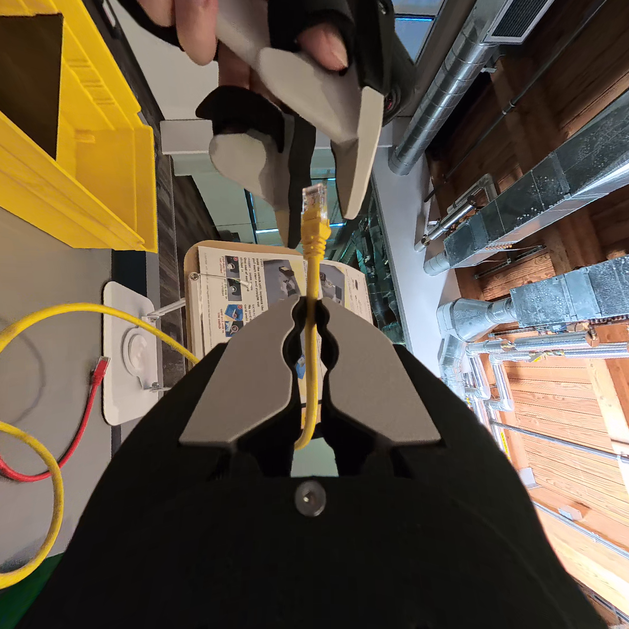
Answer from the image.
Let me know the depth of the illustrated instruction sheet at pixel 238,299. [inches] No need to be exact.
Answer: 18 inches
What is the distance between the camera and the spot at pixel 15,27? [inches] No need to be exact.
Answer: 10 inches
What's the difference between how far the spot at pixel 57,94 is and how far the spot at pixel 229,571 is from the camera? [inches] No need to be exact.
Answer: 8 inches
Determine whether the spot at pixel 281,451 is positioned farther from the camera than the spot at pixel 455,142.
Answer: No
Next, the distance between the illustrated instruction sheet at pixel 238,299 and the spot at pixel 15,27. [inches] No need to be exact.
Answer: 14 inches
Which is nearer to the camera, would you say: the spot at pixel 409,320 or the spot at pixel 309,117?
Answer: The spot at pixel 309,117
Using depth, how far is the spot at pixel 409,320 from the spot at pixel 281,451? [inches] No need to be exact.
Answer: 122 inches
